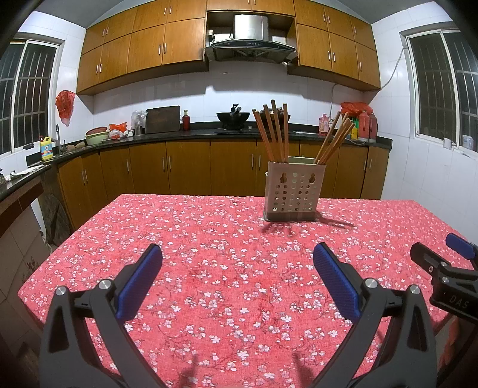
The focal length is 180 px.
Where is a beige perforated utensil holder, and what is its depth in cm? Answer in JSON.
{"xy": [292, 184], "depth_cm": 39.1}
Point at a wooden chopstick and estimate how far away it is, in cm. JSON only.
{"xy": [257, 121], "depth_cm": 31.9}
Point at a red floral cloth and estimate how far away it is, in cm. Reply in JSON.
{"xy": [238, 307], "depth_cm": 21.1}
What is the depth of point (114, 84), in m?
1.502
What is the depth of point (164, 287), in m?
0.234
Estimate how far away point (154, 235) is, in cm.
35.7
